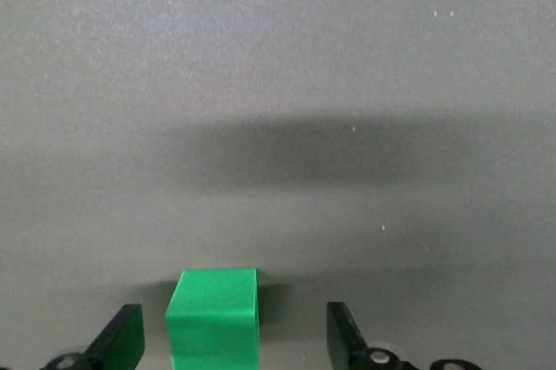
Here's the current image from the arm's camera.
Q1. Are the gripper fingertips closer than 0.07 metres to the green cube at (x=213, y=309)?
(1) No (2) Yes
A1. (2)

